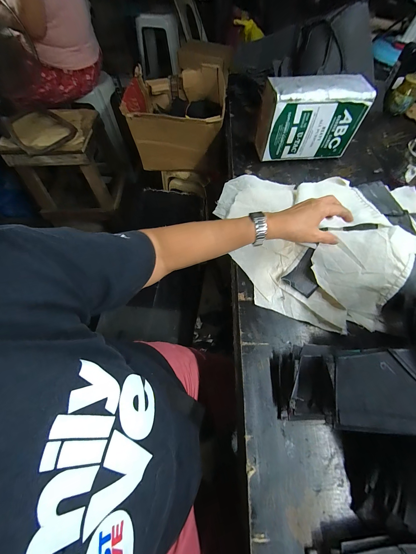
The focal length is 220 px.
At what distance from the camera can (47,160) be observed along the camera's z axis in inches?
42.11

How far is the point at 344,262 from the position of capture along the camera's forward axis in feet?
1.35

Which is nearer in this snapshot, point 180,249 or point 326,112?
point 180,249

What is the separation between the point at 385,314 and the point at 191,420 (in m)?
0.40

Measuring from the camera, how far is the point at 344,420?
26.4 cm

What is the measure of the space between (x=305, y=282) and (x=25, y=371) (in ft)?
1.38

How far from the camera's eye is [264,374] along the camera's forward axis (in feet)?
1.20

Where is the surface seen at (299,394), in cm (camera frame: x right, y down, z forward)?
(13.6, 17.3, 32.4)

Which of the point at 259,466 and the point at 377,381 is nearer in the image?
the point at 377,381

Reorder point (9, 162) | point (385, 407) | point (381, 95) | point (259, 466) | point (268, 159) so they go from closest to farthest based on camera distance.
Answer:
point (385, 407)
point (259, 466)
point (268, 159)
point (381, 95)
point (9, 162)

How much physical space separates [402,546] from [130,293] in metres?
0.44

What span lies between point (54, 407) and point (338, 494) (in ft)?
1.23

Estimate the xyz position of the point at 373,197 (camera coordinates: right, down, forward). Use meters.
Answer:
(0.374, -0.180, 0.496)

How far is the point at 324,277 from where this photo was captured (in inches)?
16.46

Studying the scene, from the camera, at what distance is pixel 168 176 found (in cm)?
104.7

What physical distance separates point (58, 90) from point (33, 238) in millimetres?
1612

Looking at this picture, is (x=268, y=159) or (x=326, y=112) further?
(x=268, y=159)

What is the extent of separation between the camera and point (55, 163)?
108.9 cm

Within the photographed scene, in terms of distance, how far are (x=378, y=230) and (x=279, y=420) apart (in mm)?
383

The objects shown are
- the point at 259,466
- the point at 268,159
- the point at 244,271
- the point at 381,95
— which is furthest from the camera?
the point at 381,95

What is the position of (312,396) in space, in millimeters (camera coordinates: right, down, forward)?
(151, 173, 316)

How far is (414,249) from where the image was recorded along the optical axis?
15.60 inches

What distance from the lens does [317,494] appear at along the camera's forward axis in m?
0.30
